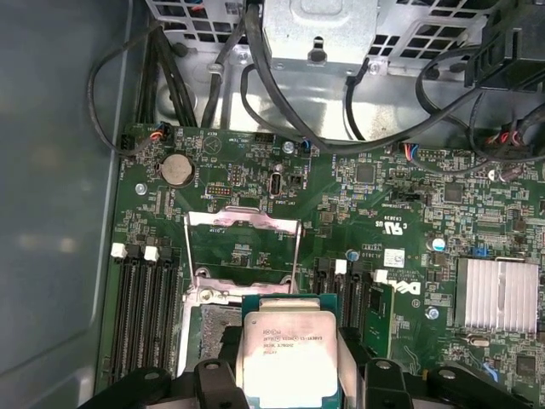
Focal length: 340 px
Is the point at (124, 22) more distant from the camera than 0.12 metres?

Yes.

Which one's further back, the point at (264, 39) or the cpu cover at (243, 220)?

Probably the cpu cover at (243, 220).

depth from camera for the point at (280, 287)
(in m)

Estimated at 0.209 metres.

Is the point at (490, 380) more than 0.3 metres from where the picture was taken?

No.

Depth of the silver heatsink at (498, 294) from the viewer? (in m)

The camera is 0.204 metres from the silver heatsink at (498, 294).

